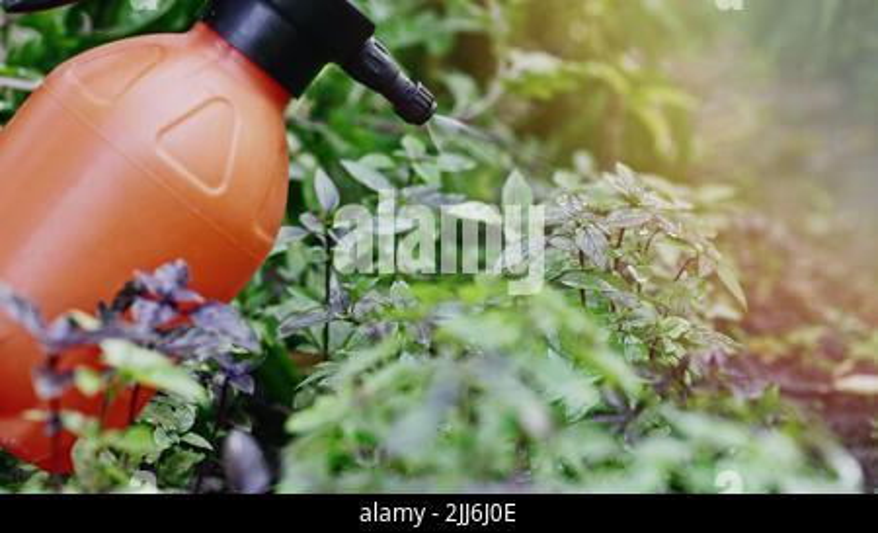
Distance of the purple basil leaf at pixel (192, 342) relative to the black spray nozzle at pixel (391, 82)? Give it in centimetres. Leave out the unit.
20.2

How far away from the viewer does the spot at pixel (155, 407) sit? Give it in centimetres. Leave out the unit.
69.7

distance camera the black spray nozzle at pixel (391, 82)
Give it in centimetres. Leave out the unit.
74.2

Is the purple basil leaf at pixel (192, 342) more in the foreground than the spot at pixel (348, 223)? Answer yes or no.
yes

